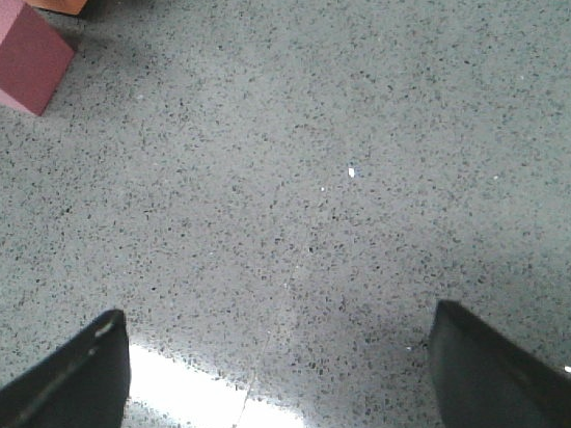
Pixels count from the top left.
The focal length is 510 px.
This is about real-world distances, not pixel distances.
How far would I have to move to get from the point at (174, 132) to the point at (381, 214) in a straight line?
approx. 15.4 centimetres
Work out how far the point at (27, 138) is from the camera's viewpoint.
approx. 37.8 centimetres
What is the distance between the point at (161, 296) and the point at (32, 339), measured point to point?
approx. 8.9 centimetres
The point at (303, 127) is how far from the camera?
approx. 33.7 centimetres
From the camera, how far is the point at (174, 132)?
approx. 35.5 centimetres
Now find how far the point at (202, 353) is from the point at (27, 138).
approx. 21.1 centimetres
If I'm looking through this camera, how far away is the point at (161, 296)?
approx. 32.1 centimetres
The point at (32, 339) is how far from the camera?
approx. 33.0 centimetres
